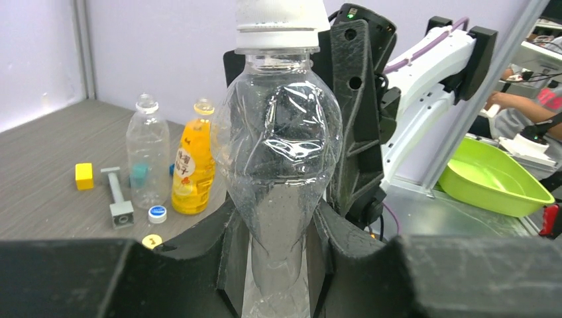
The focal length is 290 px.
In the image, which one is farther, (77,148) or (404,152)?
(77,148)

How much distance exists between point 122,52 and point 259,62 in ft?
2.733

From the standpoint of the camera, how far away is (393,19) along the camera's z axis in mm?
623

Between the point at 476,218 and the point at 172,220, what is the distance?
73.2cm

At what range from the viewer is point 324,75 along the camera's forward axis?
0.194 meters

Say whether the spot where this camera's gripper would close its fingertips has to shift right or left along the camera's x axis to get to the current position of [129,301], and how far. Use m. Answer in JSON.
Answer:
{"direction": "left", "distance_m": 0.016}

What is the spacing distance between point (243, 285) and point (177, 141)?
0.688 m

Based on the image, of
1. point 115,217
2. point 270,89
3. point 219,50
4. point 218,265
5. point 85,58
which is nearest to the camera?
point 218,265

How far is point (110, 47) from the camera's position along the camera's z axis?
77.7 centimetres

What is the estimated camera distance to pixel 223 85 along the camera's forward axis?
2.514 feet

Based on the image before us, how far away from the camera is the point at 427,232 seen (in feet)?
2.105

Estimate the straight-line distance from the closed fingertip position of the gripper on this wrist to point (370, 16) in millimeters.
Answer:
190

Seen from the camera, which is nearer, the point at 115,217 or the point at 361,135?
the point at 361,135

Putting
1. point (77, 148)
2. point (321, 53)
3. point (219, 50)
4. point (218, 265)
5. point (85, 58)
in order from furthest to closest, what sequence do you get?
point (85, 58)
point (219, 50)
point (77, 148)
point (321, 53)
point (218, 265)

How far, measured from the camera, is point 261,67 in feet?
0.355

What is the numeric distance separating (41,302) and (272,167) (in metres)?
0.077

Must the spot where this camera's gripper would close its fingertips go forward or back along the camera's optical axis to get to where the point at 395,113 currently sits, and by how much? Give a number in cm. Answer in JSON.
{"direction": "forward", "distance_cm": 18.9}

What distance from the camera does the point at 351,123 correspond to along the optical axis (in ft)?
0.541

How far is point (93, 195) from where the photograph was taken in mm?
520

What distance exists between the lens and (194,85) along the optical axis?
782mm

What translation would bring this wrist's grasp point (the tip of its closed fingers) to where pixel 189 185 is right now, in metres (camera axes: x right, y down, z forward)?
(-0.154, 0.027, 0.345)

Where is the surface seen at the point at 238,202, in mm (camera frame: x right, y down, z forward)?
(-16, 17, 111)

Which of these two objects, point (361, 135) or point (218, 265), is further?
point (361, 135)

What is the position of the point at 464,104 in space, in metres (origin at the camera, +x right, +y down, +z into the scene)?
(0.445, -0.135, 0.690)

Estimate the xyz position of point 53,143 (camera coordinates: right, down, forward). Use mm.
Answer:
(-498, -36, 620)

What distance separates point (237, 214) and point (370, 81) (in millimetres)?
120

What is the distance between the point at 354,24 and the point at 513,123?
4.570 feet
